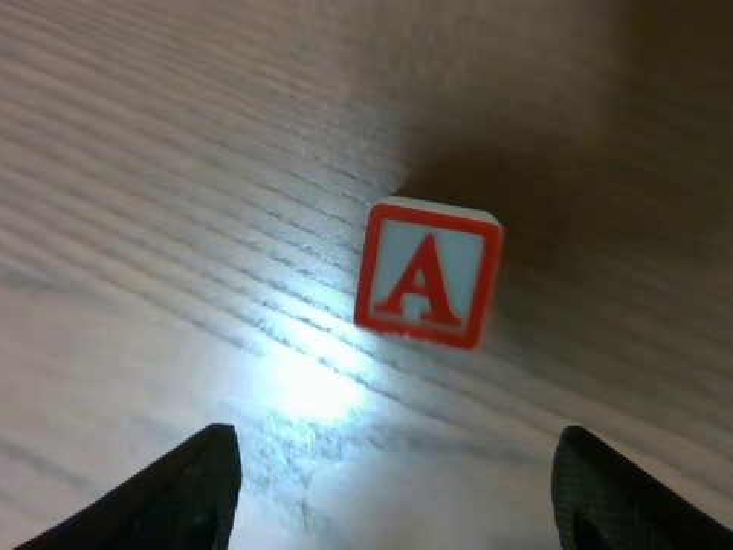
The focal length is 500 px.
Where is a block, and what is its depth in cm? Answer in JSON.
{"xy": [434, 243], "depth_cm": 10.7}
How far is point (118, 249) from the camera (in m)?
0.149
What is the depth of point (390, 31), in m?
0.128
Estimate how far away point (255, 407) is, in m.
0.154
